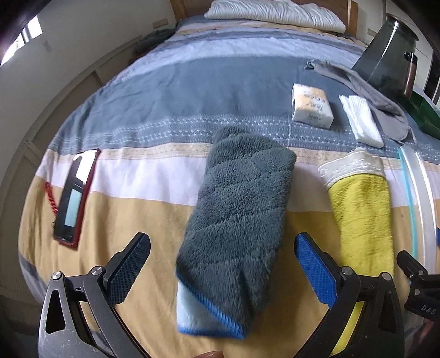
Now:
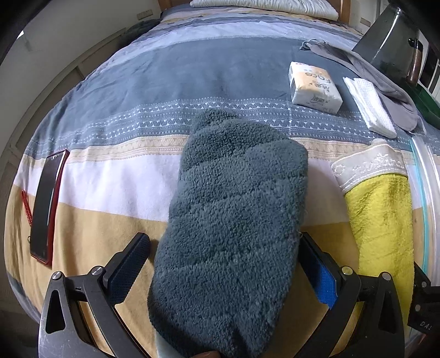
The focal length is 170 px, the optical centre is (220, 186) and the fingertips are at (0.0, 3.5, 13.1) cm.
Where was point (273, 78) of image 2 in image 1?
[279, 97]
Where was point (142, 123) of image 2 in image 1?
[173, 132]
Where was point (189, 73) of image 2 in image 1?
[209, 91]
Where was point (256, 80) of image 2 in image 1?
[265, 100]
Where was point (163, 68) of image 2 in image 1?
[185, 84]
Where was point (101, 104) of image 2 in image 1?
[130, 111]
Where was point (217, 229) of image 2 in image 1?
[232, 200]
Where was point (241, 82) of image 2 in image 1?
[252, 101]
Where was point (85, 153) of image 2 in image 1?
[119, 153]
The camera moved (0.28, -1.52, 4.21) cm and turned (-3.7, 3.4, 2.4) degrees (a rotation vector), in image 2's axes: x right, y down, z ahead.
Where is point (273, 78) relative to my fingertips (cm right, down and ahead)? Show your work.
Same point in image 1: (279, 97)
Lens distortion: too large to triangulate
Estimated depth ≈ 16.8 cm
Right of the camera ≈ 6.4 cm
Down from the camera ≈ -13.1 cm
Offset = (right, down, depth) − fingertips = (6.4, -13.1, 16.8) − (0.0, 3.5, 13.1) = (6.4, -16.6, 3.7) cm
Between the fingers? no
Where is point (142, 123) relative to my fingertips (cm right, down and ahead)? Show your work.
Same point in image 1: (173, 132)
Lens distortion: too large to triangulate
Estimated depth ≈ 14.9 cm
Right of the camera ≈ -7.8 cm
Down from the camera ≈ -6.3 cm
Offset = (right, down, depth) − fingertips = (-7.8, -6.3, 14.9) − (0.0, 3.5, 13.1) = (-7.8, -9.8, 1.8) cm
Between the fingers? no
